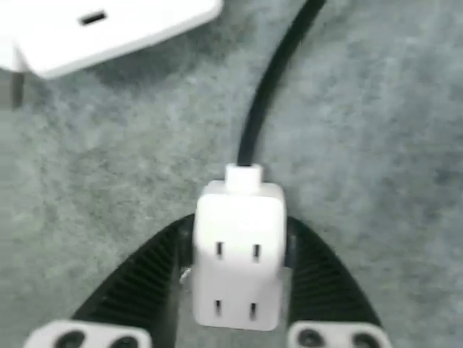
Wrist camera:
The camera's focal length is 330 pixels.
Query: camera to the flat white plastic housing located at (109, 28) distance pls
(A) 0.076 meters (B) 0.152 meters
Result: (A)
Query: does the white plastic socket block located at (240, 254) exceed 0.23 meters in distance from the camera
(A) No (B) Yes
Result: (A)
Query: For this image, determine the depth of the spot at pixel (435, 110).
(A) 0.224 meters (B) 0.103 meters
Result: (B)
